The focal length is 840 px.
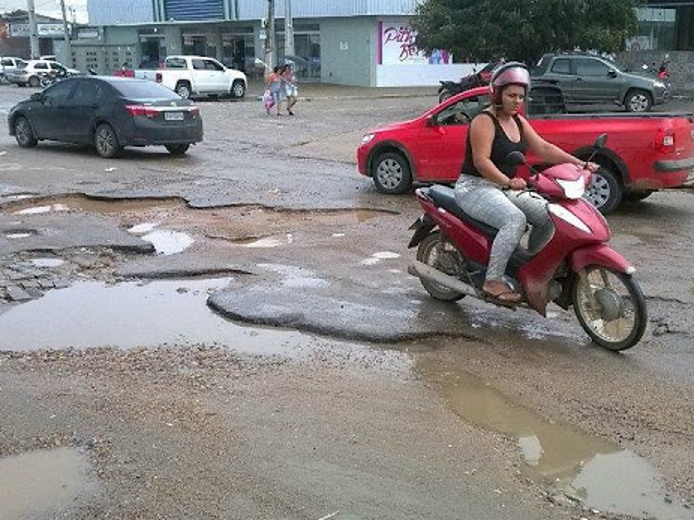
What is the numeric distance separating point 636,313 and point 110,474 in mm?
3447

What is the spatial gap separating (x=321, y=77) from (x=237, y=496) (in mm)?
44734

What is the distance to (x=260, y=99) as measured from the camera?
120ft

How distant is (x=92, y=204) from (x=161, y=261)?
382 cm

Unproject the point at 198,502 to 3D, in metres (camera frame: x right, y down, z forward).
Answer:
(-0.65, 1.07, 3.70)

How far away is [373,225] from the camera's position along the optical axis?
997 cm

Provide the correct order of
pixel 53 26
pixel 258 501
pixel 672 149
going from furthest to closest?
pixel 53 26 → pixel 672 149 → pixel 258 501

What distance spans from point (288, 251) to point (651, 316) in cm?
376

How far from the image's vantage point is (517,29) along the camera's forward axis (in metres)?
25.4

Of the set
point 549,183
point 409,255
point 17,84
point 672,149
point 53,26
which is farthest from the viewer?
point 53,26

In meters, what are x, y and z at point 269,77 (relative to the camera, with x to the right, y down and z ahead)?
(-2.65, -6.22, 28.54)

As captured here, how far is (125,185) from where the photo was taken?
13.0 metres

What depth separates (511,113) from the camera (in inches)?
228

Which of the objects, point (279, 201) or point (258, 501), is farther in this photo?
point (279, 201)

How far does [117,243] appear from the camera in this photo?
8.92 m

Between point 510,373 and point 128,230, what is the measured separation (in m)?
5.81

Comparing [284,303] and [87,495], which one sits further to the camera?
[284,303]

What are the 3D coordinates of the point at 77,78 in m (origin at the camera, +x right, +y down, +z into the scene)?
(-5.56, -3.74, 17.39)

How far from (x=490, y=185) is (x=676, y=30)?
3291 centimetres

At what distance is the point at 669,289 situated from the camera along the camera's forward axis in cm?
712

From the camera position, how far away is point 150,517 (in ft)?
11.8

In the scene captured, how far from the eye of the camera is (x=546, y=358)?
5.58 meters

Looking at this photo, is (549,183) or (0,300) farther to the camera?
(0,300)
